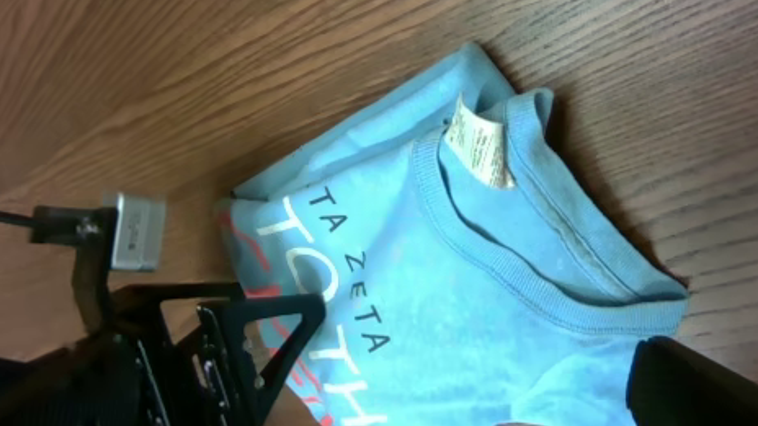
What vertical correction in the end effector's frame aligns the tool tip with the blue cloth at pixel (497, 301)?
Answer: 98 millimetres down
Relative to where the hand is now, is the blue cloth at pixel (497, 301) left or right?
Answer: Right
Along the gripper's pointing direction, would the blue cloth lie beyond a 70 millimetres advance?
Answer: Yes
